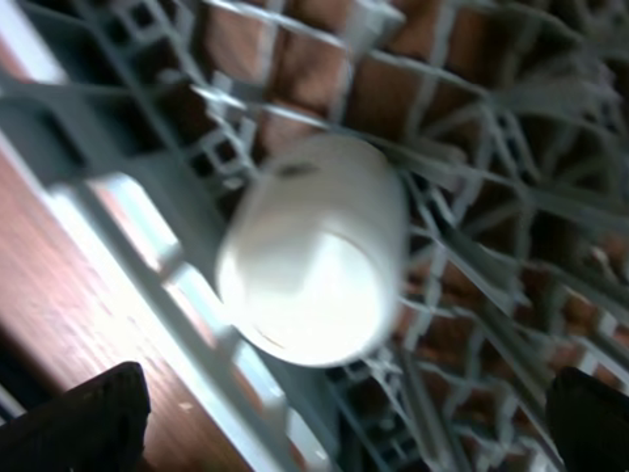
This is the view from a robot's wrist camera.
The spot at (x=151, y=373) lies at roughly 0.258 meters from the camera.
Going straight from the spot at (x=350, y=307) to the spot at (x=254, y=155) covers 0.118 meters.
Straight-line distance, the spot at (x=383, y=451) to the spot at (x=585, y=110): 0.224 meters.
